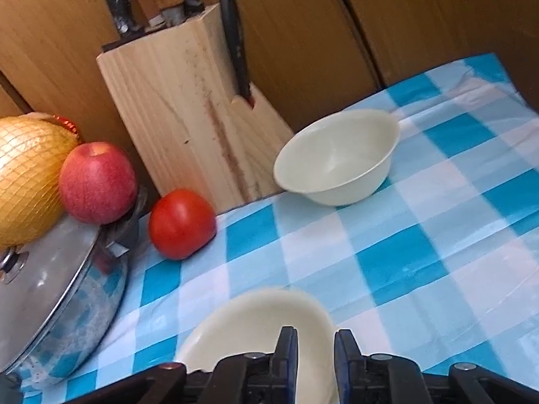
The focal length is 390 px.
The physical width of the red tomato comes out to 7.0cm.
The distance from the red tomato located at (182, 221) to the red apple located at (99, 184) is 9.0cm.
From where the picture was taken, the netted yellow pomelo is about 28.6cm away.
